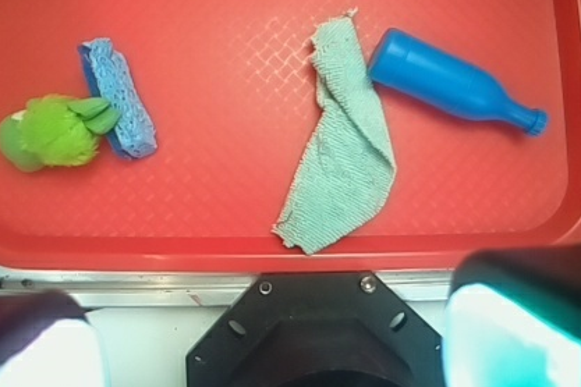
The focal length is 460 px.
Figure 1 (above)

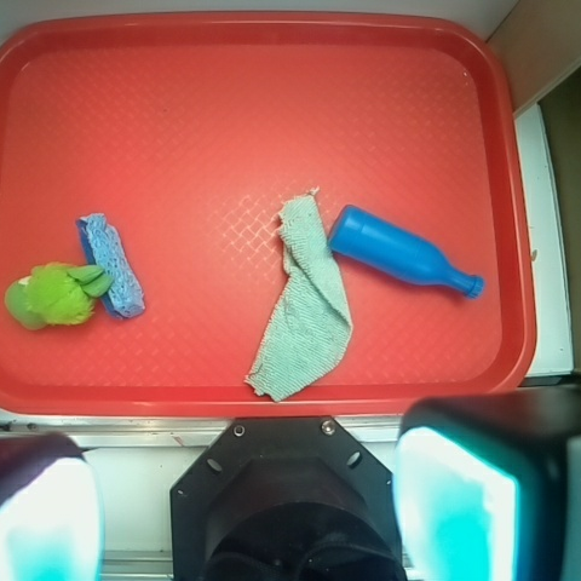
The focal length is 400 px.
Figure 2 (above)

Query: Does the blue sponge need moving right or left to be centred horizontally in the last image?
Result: right
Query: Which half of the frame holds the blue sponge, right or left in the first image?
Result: left
